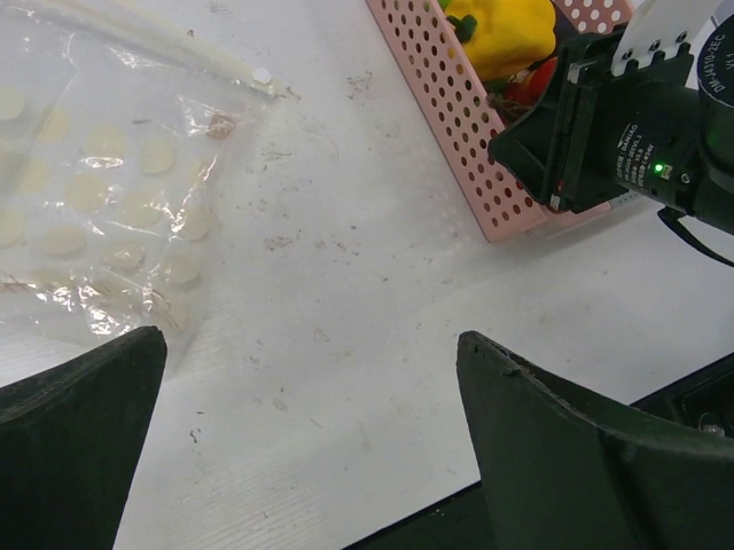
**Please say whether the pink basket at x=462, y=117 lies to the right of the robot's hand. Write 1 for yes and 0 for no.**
1

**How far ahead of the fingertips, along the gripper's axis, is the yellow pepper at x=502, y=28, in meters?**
Roughly 0.30 m

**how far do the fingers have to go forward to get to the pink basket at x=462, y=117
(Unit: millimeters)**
Roughly 279 mm

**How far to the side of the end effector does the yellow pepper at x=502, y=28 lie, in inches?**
Right: 5 in

